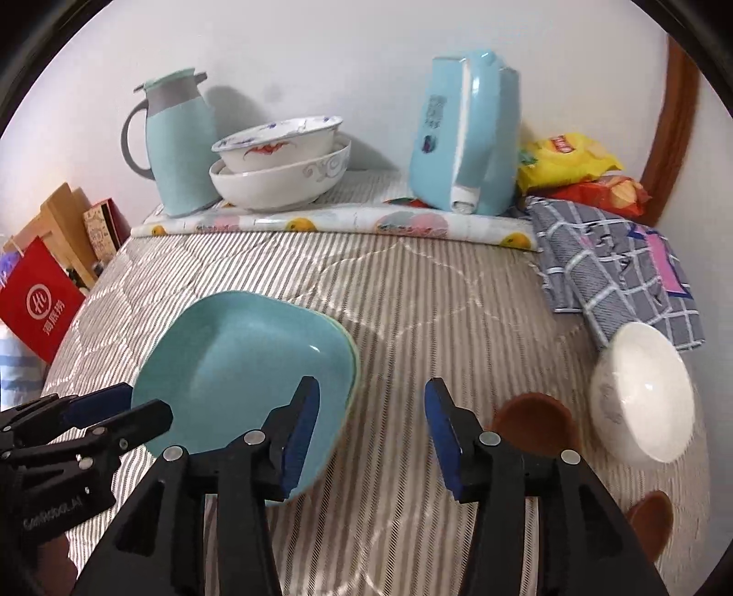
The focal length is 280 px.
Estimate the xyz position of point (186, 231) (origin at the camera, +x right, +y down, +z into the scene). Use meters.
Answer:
(-0.265, -0.116, 0.328)

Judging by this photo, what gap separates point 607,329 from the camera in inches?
7.10

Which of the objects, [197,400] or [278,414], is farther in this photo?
[197,400]

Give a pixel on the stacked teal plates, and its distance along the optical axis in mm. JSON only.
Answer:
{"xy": [243, 362], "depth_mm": 203}

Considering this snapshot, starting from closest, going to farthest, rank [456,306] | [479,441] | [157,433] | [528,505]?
1. [479,441]
2. [157,433]
3. [528,505]
4. [456,306]

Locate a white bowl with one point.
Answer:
[642,394]

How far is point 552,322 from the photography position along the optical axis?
236mm

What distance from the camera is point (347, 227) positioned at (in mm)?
303

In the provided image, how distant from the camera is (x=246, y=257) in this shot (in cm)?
29.9

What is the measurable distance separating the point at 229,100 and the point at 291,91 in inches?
4.57

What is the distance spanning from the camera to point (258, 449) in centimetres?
6.7

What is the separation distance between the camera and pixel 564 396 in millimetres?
189

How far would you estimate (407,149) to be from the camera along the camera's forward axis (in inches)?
15.96

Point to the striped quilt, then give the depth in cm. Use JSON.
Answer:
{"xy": [412, 294], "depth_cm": 26.0}

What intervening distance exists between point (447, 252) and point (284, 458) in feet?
0.902

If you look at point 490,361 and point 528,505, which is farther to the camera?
point 490,361

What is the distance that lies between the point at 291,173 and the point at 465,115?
0.195 meters

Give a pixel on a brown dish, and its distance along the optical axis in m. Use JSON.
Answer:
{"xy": [536, 413], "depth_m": 0.163}

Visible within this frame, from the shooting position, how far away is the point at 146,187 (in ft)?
1.508

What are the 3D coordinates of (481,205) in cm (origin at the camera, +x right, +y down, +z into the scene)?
(13.0, -12.7, 30.1)

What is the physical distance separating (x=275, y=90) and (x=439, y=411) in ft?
1.618
